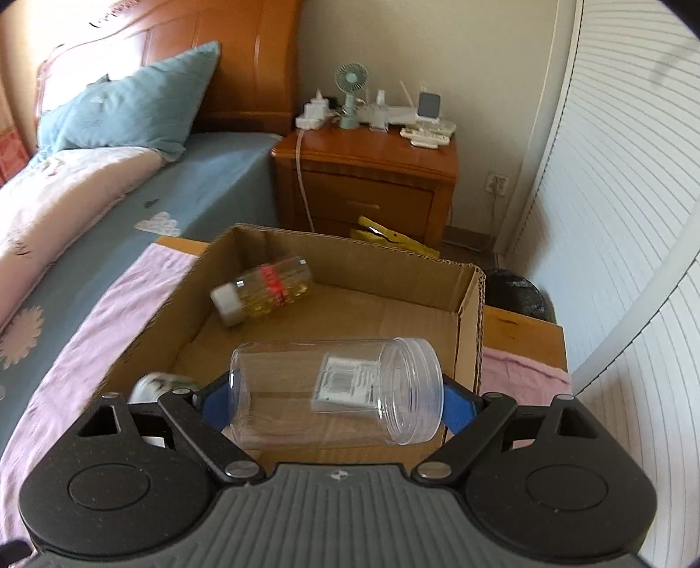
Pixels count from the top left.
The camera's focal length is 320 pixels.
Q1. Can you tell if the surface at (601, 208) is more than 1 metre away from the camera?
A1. no

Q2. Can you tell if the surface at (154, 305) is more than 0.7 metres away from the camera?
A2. no

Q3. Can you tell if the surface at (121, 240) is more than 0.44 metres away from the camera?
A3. yes

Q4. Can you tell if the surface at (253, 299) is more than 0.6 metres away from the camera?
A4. no

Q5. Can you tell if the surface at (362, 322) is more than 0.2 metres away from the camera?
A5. yes

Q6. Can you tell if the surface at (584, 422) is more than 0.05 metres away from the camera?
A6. yes

